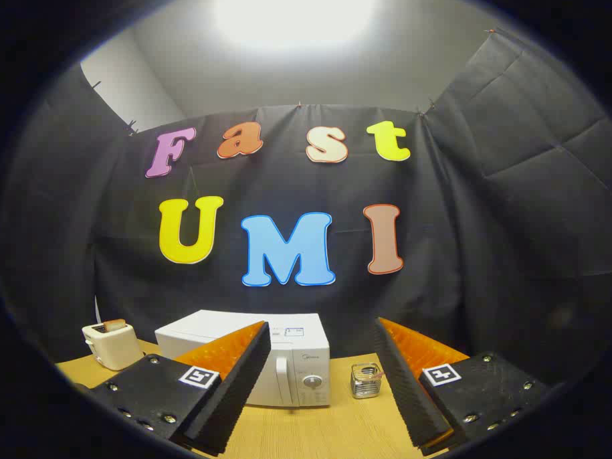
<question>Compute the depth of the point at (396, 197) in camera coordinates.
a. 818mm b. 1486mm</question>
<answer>a.</answer>
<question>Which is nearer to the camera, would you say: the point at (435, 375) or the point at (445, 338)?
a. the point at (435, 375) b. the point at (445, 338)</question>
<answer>a.</answer>
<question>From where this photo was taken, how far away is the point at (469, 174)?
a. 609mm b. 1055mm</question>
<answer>a.</answer>
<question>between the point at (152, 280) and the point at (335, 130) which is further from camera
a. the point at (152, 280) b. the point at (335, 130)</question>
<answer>b.</answer>
